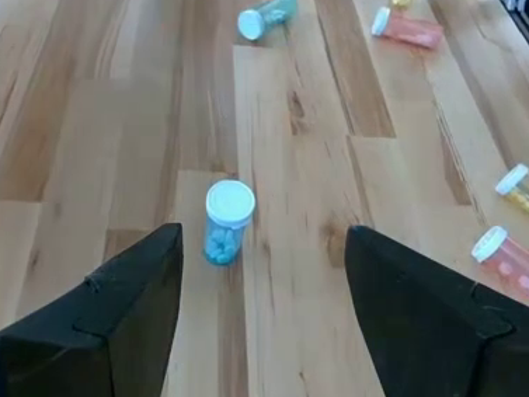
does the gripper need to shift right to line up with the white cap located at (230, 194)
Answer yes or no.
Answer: No
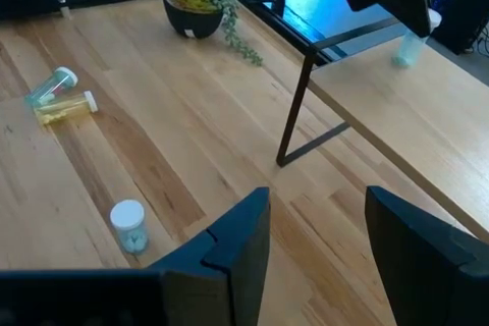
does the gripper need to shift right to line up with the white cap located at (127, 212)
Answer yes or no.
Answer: No
